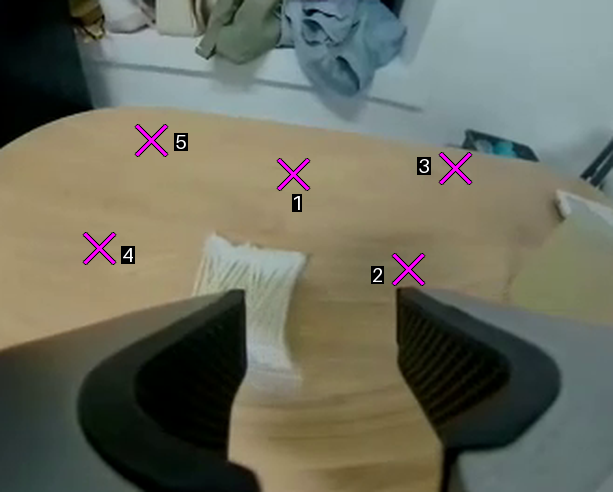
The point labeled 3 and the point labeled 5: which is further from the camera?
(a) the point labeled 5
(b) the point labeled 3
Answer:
b
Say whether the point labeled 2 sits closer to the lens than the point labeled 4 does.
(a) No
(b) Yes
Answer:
a
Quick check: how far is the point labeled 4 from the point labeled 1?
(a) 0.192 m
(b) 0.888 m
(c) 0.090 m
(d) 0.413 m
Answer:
a
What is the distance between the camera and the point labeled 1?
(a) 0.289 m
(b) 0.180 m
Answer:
a
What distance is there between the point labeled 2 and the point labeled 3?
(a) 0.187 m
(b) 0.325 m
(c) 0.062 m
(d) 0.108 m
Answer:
a
